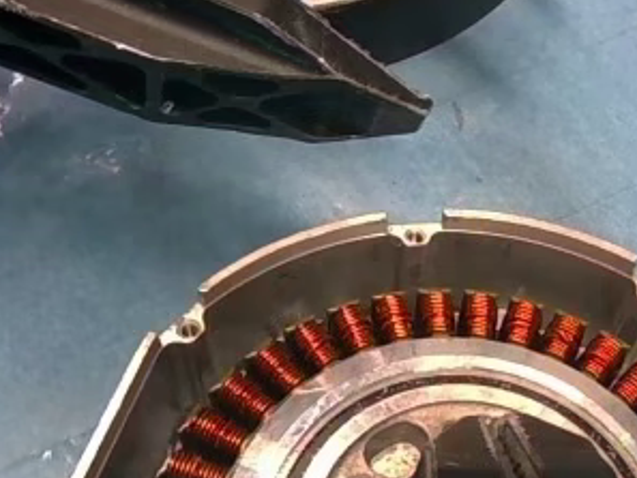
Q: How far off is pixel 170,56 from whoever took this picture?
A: Pixel 170,56 sits about 12.3 centimetres away.
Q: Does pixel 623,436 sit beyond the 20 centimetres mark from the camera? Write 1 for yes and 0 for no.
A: 0
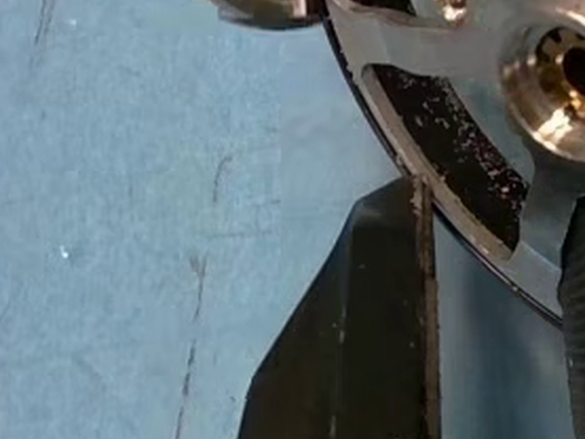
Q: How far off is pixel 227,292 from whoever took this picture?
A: Pixel 227,292 sits about 16.2 centimetres away.
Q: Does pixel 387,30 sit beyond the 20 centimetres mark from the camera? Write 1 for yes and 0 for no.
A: 0
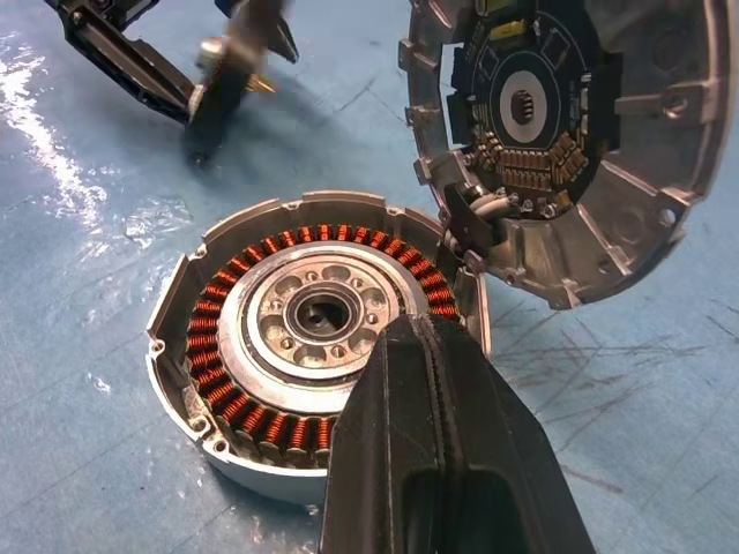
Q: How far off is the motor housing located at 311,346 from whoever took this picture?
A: The motor housing located at 311,346 sits about 12.8 centimetres away.
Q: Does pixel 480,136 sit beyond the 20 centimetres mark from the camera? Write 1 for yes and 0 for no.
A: 0
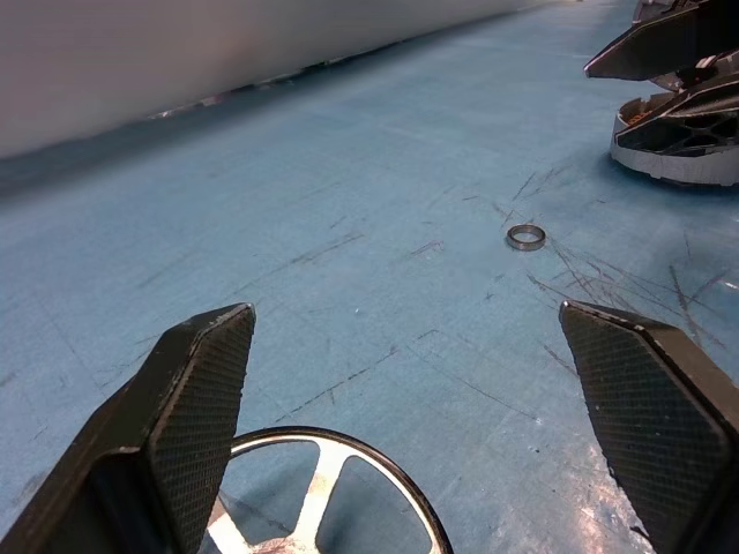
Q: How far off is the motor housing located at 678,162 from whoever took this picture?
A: The motor housing located at 678,162 sits about 25.7 centimetres away.
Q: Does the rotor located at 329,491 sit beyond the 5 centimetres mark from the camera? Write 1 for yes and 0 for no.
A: 1
